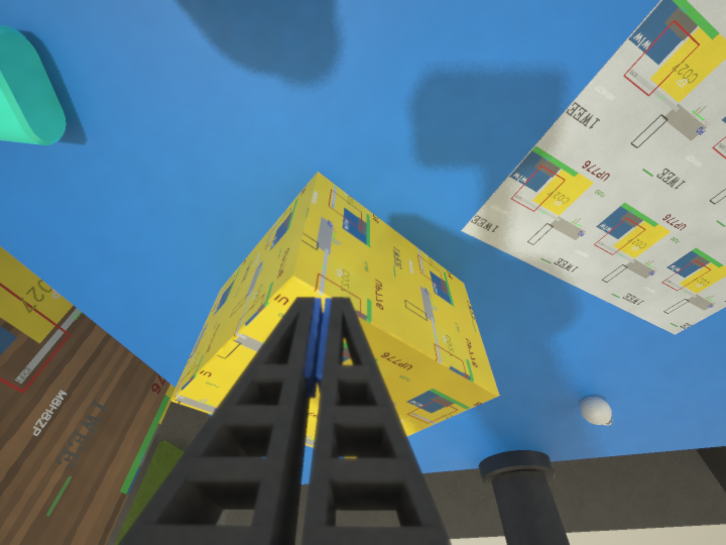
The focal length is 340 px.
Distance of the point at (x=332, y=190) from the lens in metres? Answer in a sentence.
By my estimate, the point at (x=332, y=190) is 0.174 m from the camera.
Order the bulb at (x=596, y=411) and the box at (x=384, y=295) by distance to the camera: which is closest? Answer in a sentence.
Between the bulb at (x=596, y=411) and the box at (x=384, y=295), the one closer to the camera is the box.
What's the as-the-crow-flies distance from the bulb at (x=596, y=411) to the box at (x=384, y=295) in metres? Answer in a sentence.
The box at (x=384, y=295) lies at a distance from the bulb at (x=596, y=411) of about 0.287 m.
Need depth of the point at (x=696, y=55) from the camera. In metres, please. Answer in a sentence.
In camera coordinates, the point at (x=696, y=55) has a depth of 0.141 m.
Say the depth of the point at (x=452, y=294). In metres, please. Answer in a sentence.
In camera coordinates, the point at (x=452, y=294) has a depth of 0.203 m.
